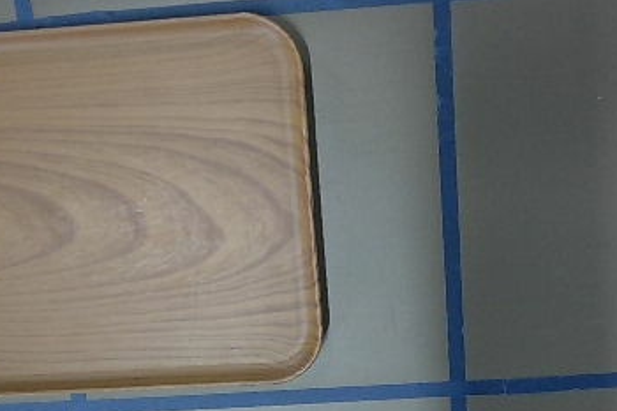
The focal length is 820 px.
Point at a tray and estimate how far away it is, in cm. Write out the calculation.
Location: (74, 207)
Opposite edges: (43, 30), (71, 388)
Span in pixels = sqrt((71 - 43)^2 + (388 - 30)^2) = 359 px
True span: about 22.6 cm
Depth = focal length * true span / span in pixels = 820 * 22.6 / 359 = 51.6 cm
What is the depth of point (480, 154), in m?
0.485
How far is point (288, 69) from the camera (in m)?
0.479
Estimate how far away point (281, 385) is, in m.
0.522
